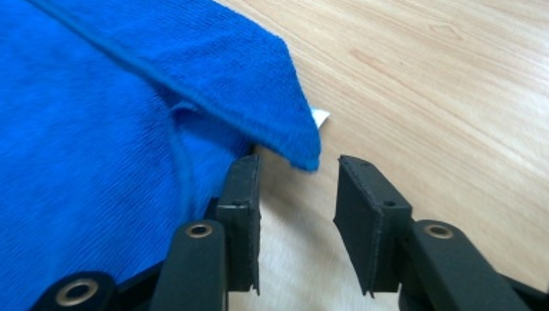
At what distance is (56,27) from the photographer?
6.61 inches

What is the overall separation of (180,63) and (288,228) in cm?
8.9

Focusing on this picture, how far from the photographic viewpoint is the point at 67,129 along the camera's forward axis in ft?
0.40

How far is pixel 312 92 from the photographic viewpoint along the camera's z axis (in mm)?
165

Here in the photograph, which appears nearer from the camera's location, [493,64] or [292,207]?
[292,207]

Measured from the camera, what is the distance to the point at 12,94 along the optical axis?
0.14 metres

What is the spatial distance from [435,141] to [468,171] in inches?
0.80

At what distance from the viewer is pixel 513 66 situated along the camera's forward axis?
188 millimetres

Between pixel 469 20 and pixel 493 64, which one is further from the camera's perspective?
pixel 469 20

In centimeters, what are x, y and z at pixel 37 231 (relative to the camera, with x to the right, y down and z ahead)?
(-7.2, 2.3, 9.3)

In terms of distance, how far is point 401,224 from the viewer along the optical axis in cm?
7.2

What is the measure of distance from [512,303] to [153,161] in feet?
0.33

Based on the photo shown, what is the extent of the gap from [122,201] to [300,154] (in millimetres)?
59

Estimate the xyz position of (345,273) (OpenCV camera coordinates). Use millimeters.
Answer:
(27, 45, 119)

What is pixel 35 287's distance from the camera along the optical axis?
0.284ft

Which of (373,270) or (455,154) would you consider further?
(455,154)

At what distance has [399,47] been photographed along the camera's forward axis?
7.42 inches
